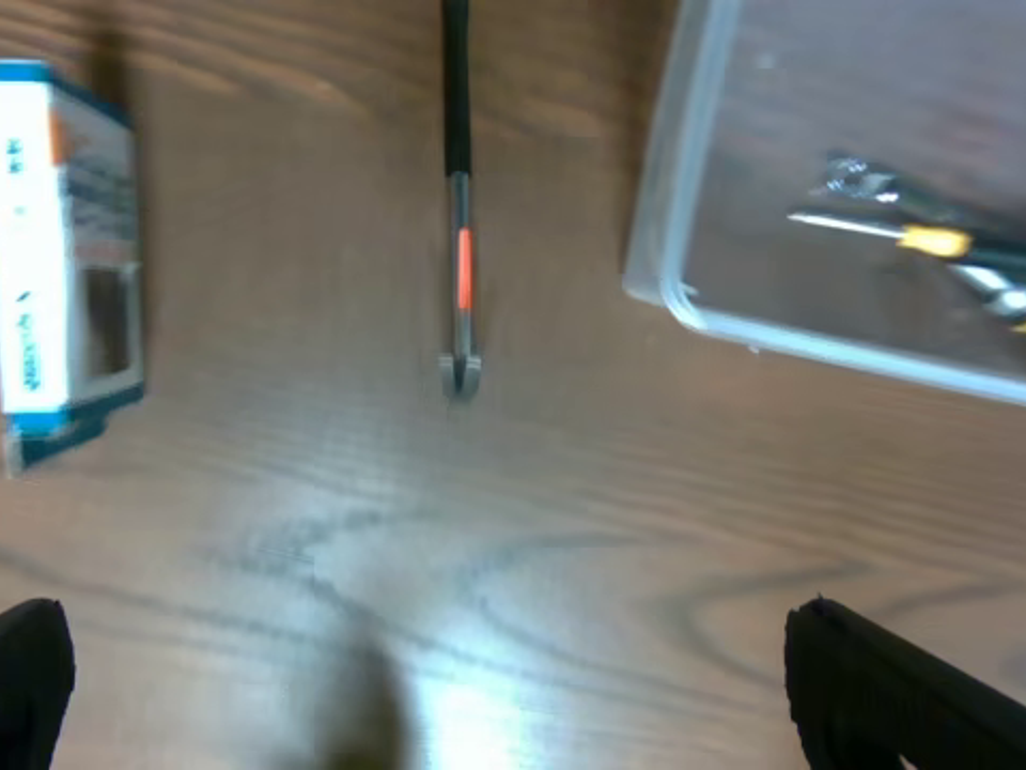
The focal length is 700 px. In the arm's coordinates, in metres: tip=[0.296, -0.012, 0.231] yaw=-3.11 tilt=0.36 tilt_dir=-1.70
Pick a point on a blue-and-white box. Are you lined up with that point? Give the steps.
Blue-and-white box: at (54, 137)
Spot straight below the gripper: (424, 403)
Gap right in the picture ≈ -0.135 m
Gap up in the picture ≈ 0.105 m
Picture right, in the arm's axes = (cos(yaw), sin(yaw)) = (cos(-3.11), sin(-3.11)) = (-1.000, -0.032)
Picture up, in the arm's axes = (-sin(yaw), cos(yaw)) = (0.032, -1.000)
Move = gap right × picture right + gap up × picture up = -0.135 × (-1.000, -0.032) + 0.105 × (0.032, -1.000) = (0.138, -0.101) m
Target = tip + move = (0.296, -0.012) + (0.138, -0.101) = (0.434, -0.113) m
Length of the move = √(0.138² + (-0.101)²) = 0.171 m
Lined up (within 0.02 m)? 0.171 ≥ 0.02, so no
